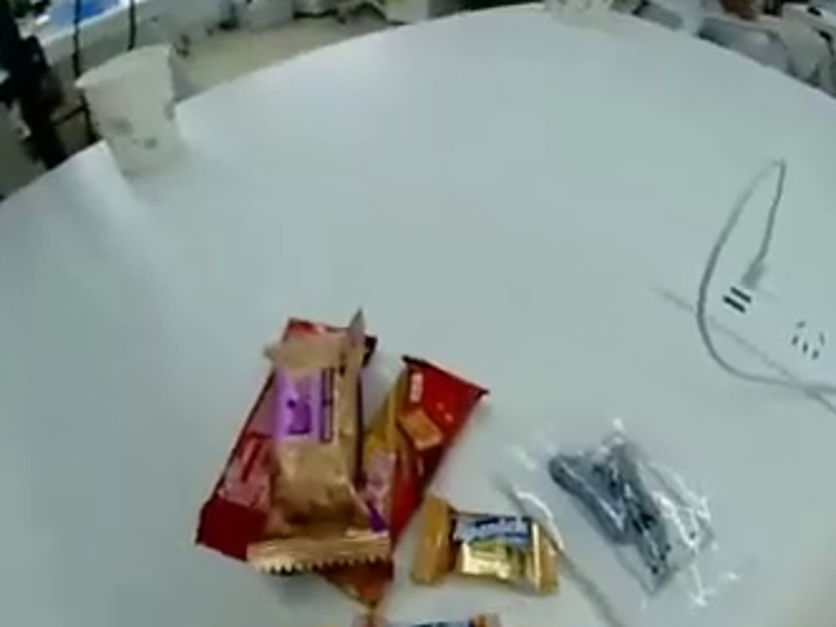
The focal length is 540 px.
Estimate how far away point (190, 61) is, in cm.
300.9
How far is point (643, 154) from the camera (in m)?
0.319
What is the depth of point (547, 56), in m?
0.455
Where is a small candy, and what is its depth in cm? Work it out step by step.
Position in the image: (504, 550)
Edges: (421, 539), (554, 550)
Apparent size = sqrt((554 - 421)^2 + (550 - 539)^2) = 133 px
True size ≈ 4.0 cm
Distance = focal length * true size / apparent size = 540 * 4.0 / 133 = 16.2 cm
